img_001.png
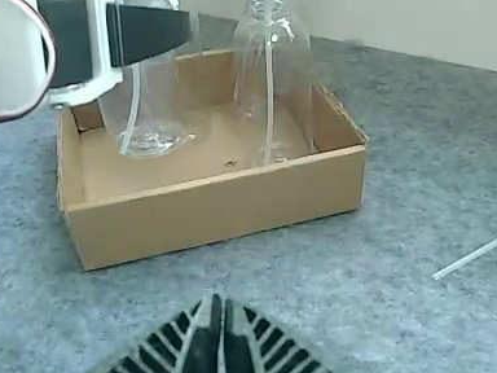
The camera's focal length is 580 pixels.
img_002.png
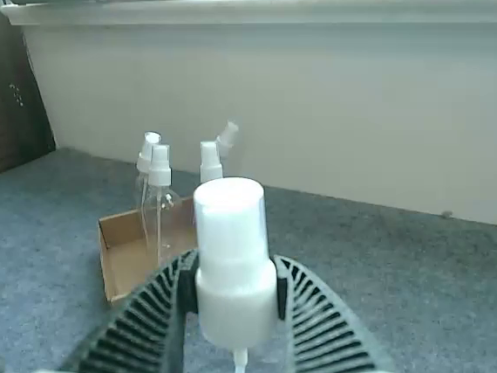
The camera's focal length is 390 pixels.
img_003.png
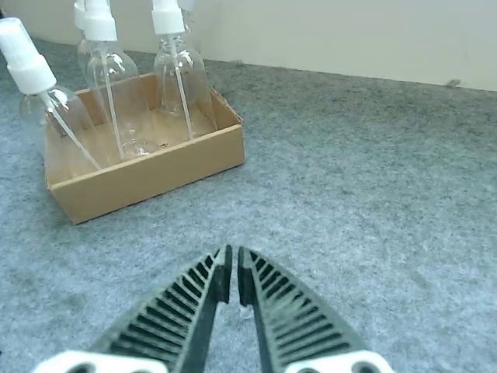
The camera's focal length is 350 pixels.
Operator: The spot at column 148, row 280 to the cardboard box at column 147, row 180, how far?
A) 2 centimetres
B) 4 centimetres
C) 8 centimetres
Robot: C
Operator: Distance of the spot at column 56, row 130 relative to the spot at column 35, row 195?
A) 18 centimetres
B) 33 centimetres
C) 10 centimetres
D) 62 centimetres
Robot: C
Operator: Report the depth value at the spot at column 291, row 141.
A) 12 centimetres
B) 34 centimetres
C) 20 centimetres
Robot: B
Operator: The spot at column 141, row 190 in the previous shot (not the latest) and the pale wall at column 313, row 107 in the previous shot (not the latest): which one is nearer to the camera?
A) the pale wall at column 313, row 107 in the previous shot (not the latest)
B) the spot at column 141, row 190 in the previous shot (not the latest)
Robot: B
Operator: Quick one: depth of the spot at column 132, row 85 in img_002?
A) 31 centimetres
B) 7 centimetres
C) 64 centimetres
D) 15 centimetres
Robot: C
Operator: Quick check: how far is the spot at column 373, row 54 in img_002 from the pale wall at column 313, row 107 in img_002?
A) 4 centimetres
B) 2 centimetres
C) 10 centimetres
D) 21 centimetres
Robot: C
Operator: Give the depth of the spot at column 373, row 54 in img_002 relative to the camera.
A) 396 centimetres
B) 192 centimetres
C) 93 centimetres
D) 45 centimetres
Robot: D
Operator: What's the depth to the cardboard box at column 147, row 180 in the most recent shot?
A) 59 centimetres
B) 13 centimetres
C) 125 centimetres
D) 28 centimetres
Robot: D
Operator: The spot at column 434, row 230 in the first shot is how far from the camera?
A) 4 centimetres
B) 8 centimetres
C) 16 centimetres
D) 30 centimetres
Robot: D
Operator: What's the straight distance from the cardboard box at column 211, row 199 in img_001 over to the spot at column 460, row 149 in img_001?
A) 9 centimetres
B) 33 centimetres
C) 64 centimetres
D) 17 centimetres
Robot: D
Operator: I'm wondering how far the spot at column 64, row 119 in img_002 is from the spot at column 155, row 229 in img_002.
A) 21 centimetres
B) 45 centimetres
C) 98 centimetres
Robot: B
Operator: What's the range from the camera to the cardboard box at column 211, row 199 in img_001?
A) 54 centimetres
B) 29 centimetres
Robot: B
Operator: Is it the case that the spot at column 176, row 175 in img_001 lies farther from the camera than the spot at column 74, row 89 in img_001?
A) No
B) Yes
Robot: B
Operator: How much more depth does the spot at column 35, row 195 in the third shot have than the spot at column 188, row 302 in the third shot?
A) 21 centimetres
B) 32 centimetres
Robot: A
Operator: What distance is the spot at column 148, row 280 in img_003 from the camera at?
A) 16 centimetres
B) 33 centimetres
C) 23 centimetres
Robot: C
